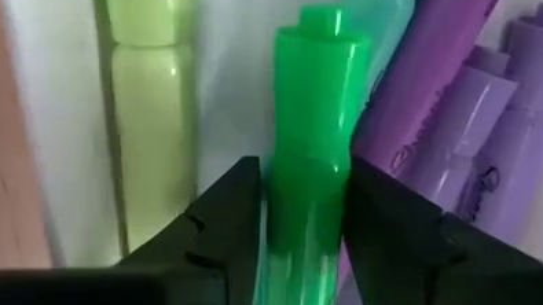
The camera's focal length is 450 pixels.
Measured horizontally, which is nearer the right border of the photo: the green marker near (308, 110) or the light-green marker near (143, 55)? The green marker.
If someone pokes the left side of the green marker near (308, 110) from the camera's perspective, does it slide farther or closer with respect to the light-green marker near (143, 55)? Farther.
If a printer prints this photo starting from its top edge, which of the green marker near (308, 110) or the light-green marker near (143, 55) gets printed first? The light-green marker.
